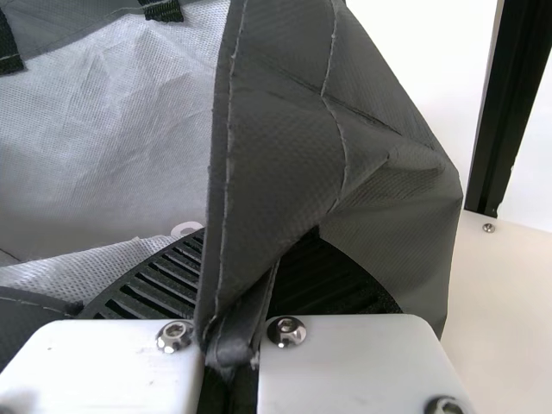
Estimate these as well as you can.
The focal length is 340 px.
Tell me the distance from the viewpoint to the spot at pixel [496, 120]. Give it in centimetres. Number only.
34.0
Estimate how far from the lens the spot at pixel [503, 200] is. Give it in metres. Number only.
0.412
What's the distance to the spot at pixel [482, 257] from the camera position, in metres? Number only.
0.411
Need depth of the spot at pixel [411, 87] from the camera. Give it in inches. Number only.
14.6
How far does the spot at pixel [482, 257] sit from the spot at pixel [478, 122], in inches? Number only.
6.6
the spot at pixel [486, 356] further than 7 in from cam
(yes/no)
Yes
